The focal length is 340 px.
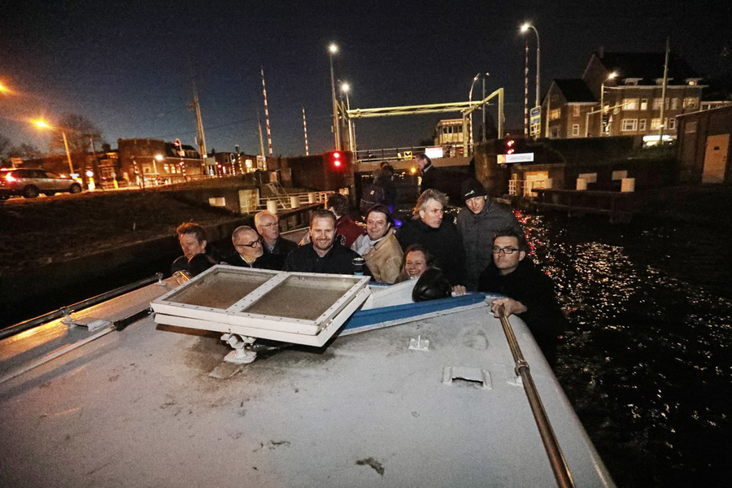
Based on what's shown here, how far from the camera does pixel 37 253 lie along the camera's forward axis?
36.9 feet

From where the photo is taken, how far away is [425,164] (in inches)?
230

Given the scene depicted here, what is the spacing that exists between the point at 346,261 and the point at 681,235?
13939 mm

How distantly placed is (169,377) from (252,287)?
753 millimetres

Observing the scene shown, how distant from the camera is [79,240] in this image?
1286 cm

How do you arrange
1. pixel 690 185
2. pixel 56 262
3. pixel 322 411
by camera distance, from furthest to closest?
pixel 690 185 → pixel 56 262 → pixel 322 411

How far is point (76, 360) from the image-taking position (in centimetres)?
244

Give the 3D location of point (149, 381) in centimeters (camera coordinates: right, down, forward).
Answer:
(-138, 88, 215)

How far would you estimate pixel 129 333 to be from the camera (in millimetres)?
2799

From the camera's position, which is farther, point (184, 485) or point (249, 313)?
point (249, 313)

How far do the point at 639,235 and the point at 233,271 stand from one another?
1443 cm

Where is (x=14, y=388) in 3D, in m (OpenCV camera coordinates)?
(-2.26, 0.93, 2.17)

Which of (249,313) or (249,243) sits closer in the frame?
(249,313)

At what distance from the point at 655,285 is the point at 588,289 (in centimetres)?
144

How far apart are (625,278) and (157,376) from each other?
30.8 feet

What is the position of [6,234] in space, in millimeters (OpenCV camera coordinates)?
(-12515, -326, 11773)

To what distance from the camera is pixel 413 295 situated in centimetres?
298

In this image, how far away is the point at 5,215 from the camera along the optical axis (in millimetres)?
12969

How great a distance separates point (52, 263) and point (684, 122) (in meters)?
32.6

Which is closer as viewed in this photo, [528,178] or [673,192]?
[673,192]

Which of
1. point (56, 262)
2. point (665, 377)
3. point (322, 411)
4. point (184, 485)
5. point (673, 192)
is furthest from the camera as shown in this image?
point (673, 192)

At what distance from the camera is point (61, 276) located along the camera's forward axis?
33.1ft

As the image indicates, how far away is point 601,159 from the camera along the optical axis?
23625mm
